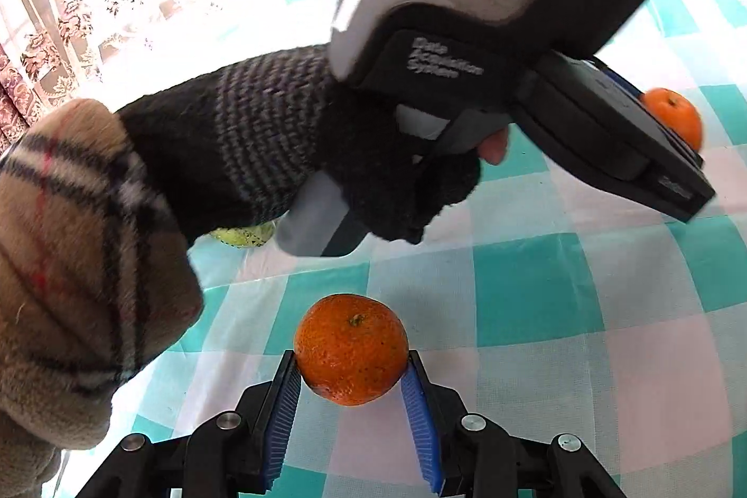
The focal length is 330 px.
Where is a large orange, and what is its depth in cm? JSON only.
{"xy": [352, 348], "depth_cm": 10.2}
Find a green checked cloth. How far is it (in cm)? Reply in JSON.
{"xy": [566, 307], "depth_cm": 11.4}
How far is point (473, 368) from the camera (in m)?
0.120
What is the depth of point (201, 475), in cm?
5.4
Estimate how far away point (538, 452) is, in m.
0.066
